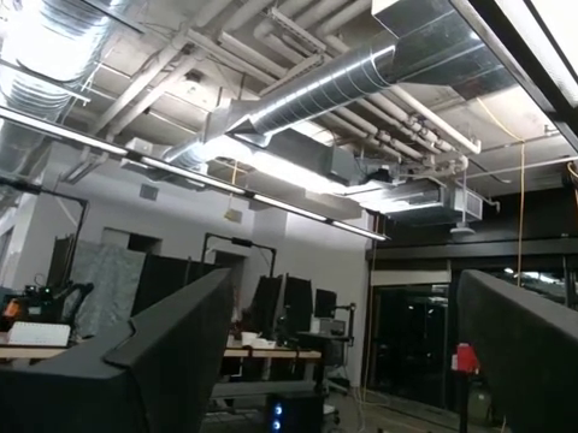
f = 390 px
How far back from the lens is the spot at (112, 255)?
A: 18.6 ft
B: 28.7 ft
A
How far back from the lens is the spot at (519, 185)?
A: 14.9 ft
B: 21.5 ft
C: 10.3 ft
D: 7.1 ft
A
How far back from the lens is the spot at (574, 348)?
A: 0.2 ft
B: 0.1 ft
A
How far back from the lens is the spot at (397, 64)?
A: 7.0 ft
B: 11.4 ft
A
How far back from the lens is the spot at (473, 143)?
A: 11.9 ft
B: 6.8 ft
A
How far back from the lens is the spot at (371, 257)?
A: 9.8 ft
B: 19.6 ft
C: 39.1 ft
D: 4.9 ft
B
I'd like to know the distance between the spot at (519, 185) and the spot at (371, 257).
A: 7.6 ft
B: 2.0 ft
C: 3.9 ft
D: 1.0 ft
A
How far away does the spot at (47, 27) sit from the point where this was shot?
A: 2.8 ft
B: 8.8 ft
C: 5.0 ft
B
